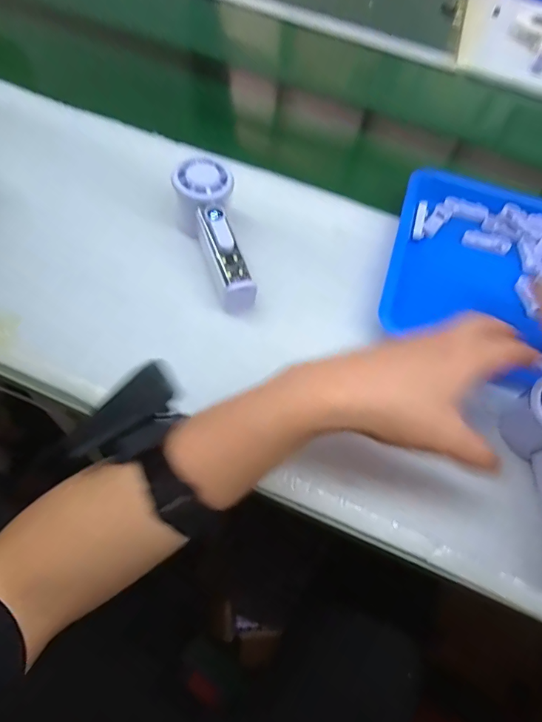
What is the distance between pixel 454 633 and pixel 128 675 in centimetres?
51.2

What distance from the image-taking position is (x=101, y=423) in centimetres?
24.9

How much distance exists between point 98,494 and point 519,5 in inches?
42.10

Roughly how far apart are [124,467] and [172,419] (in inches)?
1.54

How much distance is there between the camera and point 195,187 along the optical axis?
0.401 metres

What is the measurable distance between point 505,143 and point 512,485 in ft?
2.227

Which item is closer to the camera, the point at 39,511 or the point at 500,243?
the point at 39,511

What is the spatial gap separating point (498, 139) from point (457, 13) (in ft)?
0.848

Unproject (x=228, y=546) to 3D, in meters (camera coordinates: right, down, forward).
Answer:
(-0.079, 0.340, 0.781)

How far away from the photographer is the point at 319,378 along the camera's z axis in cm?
25.2

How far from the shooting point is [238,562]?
784mm

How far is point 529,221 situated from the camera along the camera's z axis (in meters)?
0.484

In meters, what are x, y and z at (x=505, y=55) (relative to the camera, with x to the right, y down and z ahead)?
(0.388, -0.506, 0.706)

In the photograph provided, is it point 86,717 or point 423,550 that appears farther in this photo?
point 86,717

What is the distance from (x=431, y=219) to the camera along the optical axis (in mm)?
483

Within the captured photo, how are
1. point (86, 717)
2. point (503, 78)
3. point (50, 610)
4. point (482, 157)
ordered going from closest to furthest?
point (50, 610) < point (86, 717) < point (503, 78) < point (482, 157)

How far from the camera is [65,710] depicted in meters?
0.617

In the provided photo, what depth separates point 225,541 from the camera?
780 millimetres

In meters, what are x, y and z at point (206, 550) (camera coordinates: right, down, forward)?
(-0.116, 0.340, 0.765)

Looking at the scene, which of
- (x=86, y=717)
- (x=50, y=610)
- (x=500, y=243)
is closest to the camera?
(x=50, y=610)

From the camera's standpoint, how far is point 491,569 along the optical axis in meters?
0.301

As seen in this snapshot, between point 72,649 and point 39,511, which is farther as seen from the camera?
point 72,649

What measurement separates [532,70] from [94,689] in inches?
46.96
